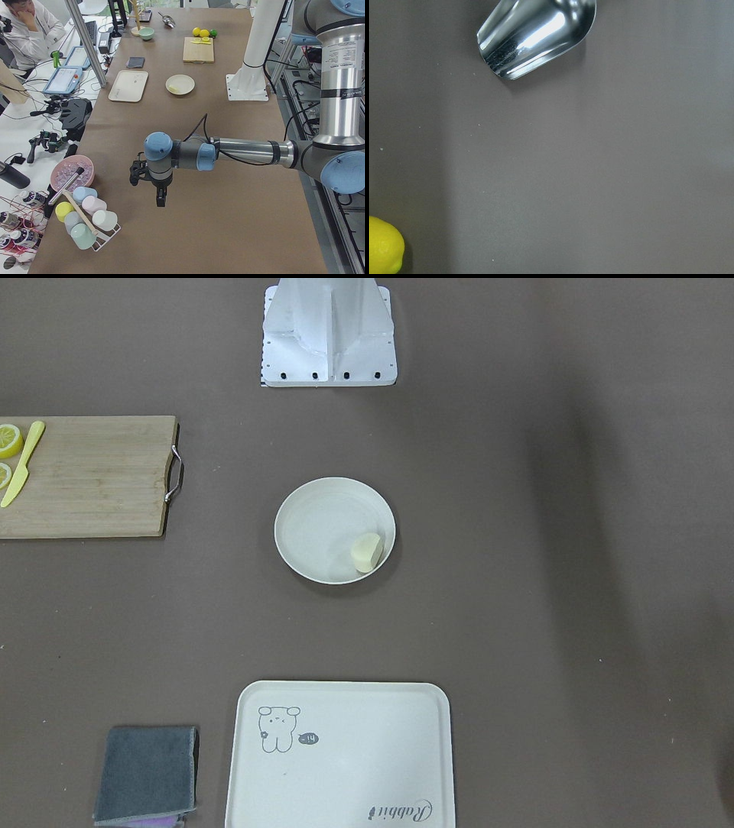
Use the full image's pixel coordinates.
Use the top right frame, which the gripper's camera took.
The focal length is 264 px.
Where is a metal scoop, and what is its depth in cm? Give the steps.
Pixel: (534, 34)
Edges: (476, 39), (582, 39)
Span in the image = 582 - 476 = 106 px
Physical span ≈ 12.4 cm
Depth = focal length * physical span / span in the image = 264 * 12.4 / 106 = 30.9 cm
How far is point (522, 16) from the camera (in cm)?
30.7
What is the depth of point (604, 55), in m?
0.352
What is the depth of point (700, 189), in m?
0.393
